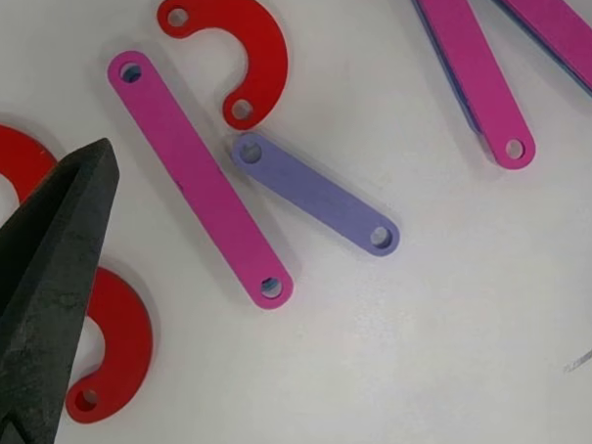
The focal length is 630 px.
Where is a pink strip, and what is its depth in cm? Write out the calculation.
Location: (134, 79)
Endpoints: (118, 55), (281, 304)
Apparent size = sqrt((281 - 118)^2 + (304 - 55)^2) = 298 px
Physical size ≈ 13.1 cm
Distance = focal length * physical size / apparent size = 630 * 13.1 / 298 = 27.7 cm
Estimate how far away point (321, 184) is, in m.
0.29
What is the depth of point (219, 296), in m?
0.29
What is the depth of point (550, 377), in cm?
30.3
